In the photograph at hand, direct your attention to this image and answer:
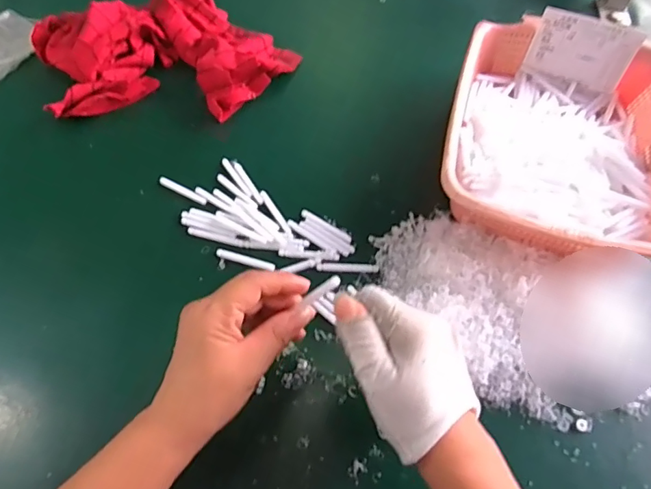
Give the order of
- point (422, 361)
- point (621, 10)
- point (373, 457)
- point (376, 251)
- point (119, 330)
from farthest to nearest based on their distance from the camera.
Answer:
point (621, 10), point (376, 251), point (119, 330), point (373, 457), point (422, 361)

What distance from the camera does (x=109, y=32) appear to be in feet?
1.91

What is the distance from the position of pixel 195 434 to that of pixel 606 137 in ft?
1.63

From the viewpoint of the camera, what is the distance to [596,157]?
0.52 meters

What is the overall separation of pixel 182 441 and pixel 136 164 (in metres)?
0.32

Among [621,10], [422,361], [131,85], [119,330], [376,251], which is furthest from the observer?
[621,10]

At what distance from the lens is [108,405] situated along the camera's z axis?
1.392 ft

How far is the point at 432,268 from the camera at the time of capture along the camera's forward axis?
18.49 inches

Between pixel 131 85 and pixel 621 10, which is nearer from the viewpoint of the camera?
pixel 131 85

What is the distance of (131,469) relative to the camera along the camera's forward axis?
1.068 ft

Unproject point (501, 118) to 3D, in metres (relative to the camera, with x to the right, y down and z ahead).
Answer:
(0.190, -0.137, 0.550)

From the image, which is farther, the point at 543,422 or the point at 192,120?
the point at 192,120

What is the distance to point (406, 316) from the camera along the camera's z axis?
1.094ft

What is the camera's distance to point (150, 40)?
627 millimetres

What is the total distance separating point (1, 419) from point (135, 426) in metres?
0.15

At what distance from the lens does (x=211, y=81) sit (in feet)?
1.90

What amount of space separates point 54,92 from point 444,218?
493 mm

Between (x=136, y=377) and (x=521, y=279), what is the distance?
342mm

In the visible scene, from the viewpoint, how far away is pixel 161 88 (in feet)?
2.01

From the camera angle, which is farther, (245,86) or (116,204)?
(245,86)

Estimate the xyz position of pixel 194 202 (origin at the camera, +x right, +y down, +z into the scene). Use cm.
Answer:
(-13.8, -4.5, 52.3)

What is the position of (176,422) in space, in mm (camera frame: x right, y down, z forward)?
(-98, 115, 335)

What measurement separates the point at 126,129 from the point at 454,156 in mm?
376
